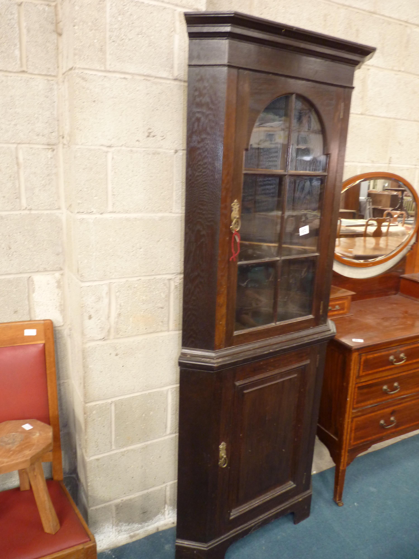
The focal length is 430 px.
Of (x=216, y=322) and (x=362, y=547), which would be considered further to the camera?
(x=362, y=547)

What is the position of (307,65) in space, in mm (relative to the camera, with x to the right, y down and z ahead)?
(318, -698, 1396)

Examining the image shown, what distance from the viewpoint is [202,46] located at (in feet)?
4.13

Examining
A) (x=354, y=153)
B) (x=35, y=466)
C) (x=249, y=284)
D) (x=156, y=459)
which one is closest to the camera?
(x=35, y=466)

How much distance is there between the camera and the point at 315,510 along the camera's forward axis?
6.64 ft

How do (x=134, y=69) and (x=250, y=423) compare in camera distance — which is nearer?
(x=134, y=69)

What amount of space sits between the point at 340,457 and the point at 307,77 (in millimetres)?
1626

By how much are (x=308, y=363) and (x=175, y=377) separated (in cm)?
54

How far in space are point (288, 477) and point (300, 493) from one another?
0.12 m

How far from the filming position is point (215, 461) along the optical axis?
1598mm

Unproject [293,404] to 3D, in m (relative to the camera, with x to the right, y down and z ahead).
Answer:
(0.34, 0.51, 1.75)

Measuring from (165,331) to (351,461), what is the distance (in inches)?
45.6

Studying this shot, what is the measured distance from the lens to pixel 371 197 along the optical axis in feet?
7.33

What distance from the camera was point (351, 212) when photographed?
2209 millimetres

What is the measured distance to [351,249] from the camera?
2.28 m

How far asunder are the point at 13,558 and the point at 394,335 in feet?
5.58

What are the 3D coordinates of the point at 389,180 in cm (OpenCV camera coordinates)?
(95, -52, 227)

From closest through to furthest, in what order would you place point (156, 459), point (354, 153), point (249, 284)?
point (249, 284) < point (156, 459) < point (354, 153)

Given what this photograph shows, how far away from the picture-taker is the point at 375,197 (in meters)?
2.25

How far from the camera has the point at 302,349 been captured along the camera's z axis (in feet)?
5.55

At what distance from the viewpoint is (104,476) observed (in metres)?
1.67

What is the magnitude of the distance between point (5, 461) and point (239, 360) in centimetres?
78

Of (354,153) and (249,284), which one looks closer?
(249,284)
